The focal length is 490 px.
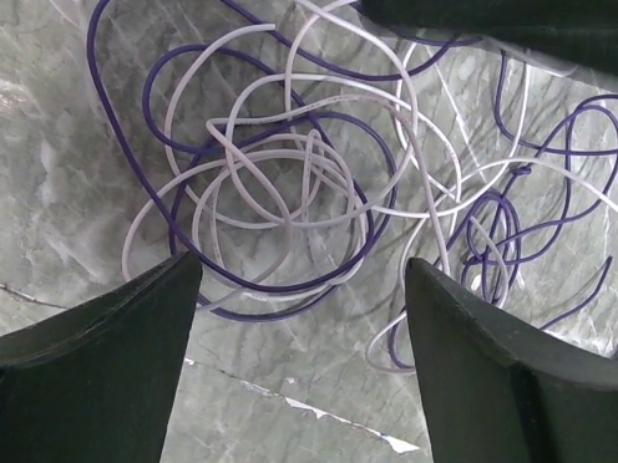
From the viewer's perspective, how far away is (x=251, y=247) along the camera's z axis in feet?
0.580

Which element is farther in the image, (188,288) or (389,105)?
(389,105)

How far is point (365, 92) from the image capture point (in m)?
0.176

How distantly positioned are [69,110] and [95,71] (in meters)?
0.014

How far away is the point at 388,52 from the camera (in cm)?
17.4

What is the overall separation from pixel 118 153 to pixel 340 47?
8.2cm

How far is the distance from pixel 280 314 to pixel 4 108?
0.371 feet

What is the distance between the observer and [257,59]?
0.157 meters

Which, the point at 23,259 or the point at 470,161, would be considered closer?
the point at 23,259

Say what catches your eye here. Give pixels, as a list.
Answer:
- cables [297, 181]

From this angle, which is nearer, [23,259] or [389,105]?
[23,259]

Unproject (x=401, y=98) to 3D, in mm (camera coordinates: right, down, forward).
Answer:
(36, -51, 184)

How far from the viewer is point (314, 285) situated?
19.2cm

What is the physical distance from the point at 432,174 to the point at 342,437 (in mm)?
124

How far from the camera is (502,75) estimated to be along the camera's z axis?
19.9cm

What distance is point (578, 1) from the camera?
0.094m

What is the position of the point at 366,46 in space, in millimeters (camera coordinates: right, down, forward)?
(21, -66, 171)

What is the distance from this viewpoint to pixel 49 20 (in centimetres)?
13.2
